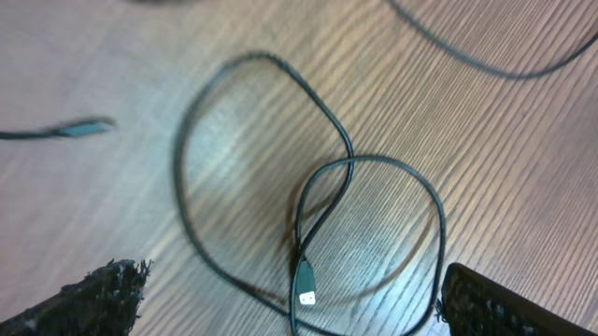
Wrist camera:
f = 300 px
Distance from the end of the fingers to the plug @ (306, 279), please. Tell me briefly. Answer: The gap between the jaw tips and the plug @ (306, 279) is about 6.2 in.
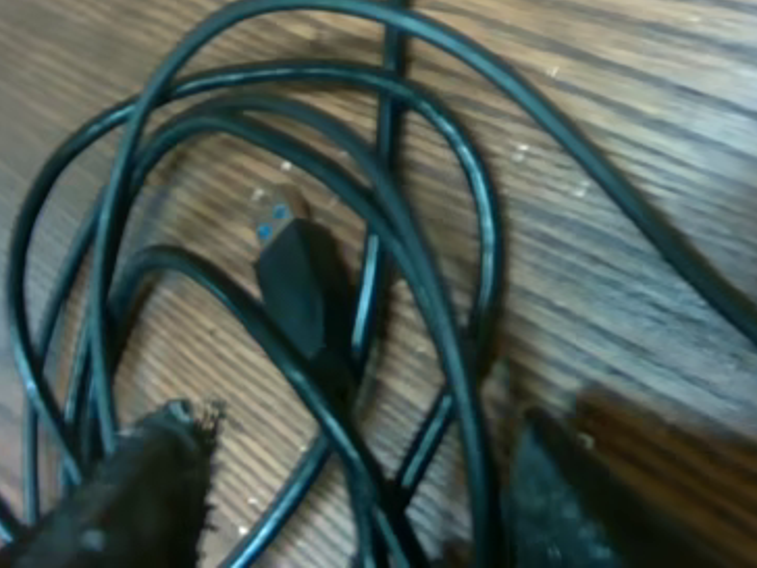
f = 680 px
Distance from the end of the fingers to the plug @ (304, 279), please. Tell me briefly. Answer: The gap between the jaw tips and the plug @ (304, 279) is about 1.7 in.
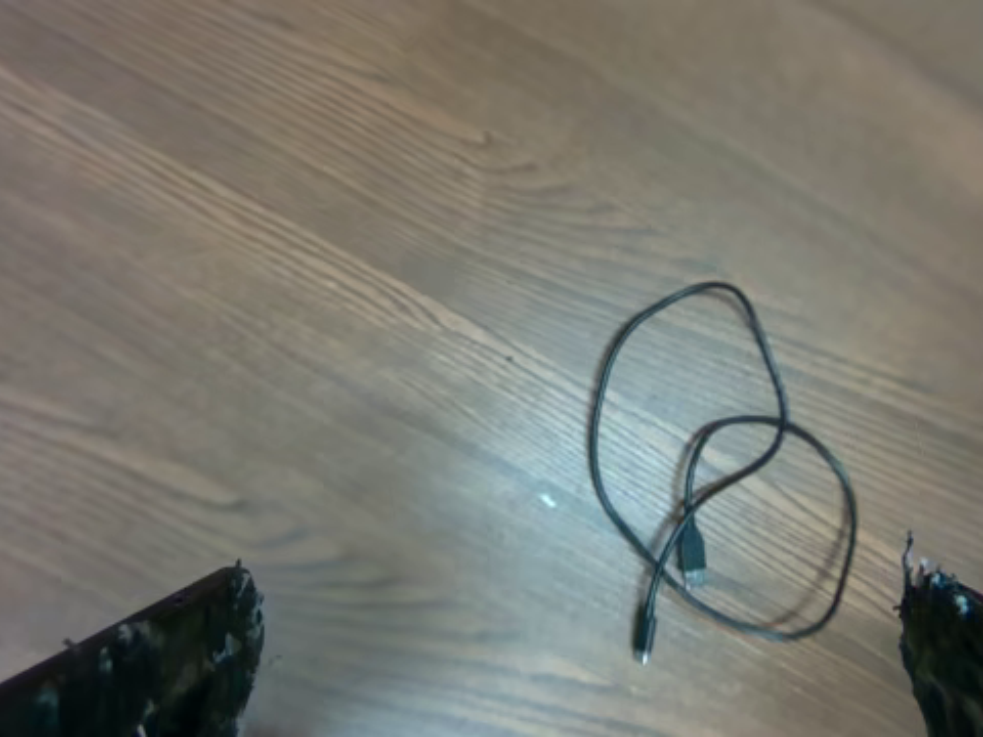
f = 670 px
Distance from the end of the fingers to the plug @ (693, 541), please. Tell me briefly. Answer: The gap between the jaw tips and the plug @ (693, 541) is about 14.1 in.
